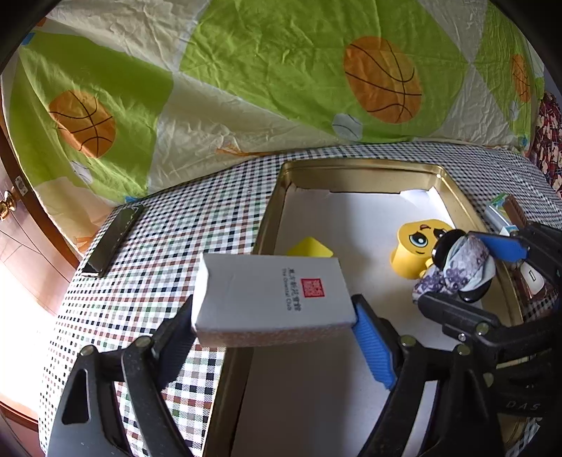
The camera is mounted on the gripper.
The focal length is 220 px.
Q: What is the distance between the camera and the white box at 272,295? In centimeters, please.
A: 9.6 cm.
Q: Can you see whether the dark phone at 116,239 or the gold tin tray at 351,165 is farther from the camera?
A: The dark phone.
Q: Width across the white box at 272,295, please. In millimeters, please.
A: 45 mm.
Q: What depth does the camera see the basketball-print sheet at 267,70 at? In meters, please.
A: 0.231 m.
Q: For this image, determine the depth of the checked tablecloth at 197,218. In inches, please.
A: 11.0 in.
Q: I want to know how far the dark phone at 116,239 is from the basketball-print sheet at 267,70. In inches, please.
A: 13.5 in.
